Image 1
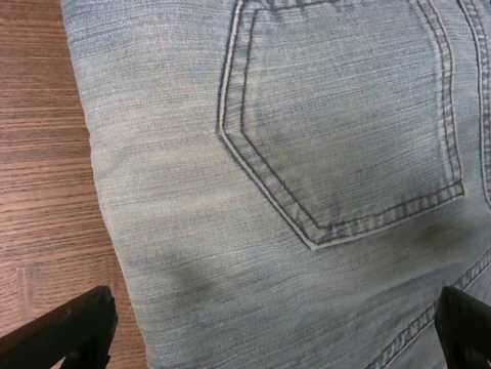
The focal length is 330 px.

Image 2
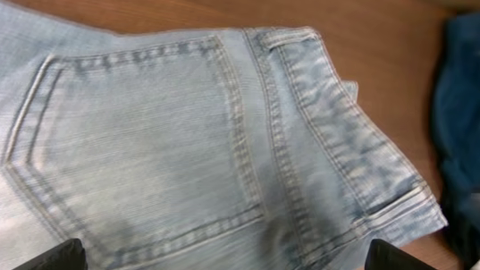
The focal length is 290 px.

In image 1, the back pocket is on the right.
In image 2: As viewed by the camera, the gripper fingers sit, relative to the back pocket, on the right.
